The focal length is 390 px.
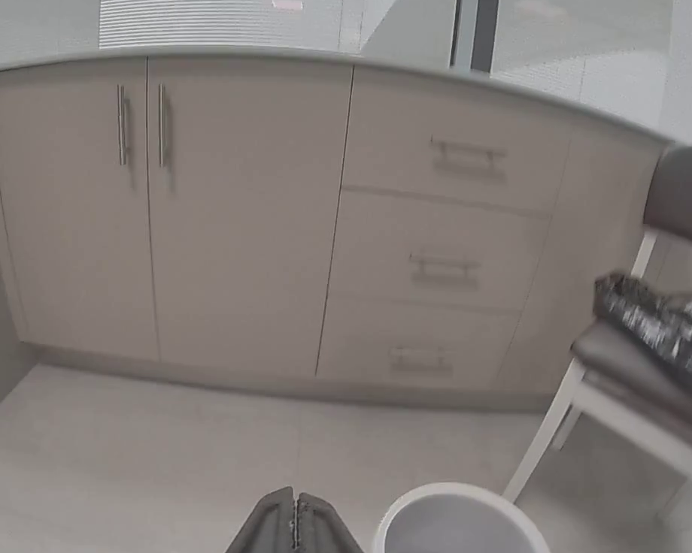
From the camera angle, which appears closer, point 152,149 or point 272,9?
point 152,149

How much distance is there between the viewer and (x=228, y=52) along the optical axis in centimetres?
60.2

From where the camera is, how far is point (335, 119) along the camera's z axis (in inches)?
26.39

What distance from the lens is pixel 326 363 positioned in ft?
2.878

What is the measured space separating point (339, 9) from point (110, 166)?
85.9 cm

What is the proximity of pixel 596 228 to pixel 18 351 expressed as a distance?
1437mm

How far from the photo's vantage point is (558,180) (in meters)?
0.747

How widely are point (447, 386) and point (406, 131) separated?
60.1 cm

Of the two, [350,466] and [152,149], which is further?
[350,466]

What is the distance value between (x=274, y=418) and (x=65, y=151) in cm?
75.9

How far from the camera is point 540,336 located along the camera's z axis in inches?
35.37

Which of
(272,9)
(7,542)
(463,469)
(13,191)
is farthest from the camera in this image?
(272,9)

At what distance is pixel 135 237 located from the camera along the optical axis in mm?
717

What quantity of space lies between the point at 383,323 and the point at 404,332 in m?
0.055

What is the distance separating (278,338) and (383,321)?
234mm

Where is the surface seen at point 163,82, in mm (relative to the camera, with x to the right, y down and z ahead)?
(-317, -355, 609)

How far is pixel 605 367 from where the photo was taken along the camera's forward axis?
492 millimetres

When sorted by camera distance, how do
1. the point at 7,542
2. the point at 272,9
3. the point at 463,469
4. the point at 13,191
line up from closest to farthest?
the point at 7,542
the point at 13,191
the point at 463,469
the point at 272,9

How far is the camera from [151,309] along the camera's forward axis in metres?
0.785

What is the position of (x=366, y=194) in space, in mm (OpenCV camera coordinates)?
(40, -154, 731)

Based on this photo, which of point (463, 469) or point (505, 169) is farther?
point (463, 469)

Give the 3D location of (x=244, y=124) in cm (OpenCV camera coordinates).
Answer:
(-17.7, -27.5, 65.7)

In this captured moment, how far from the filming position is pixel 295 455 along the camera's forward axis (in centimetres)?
80.3
